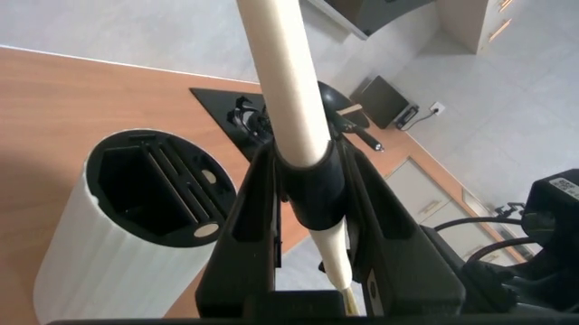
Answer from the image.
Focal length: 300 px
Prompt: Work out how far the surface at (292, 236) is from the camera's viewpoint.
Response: approx. 0.580 meters

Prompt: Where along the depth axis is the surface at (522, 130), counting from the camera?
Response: approx. 1.555 meters

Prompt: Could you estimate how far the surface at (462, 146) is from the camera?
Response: approx. 1.711 meters

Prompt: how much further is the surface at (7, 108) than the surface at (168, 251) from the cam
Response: approx. 0.220 meters

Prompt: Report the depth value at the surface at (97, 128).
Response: approx. 0.504 meters

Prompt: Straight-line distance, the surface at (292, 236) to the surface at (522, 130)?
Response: approx. 1.622 meters

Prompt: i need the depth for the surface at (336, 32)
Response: approx. 1.164 meters

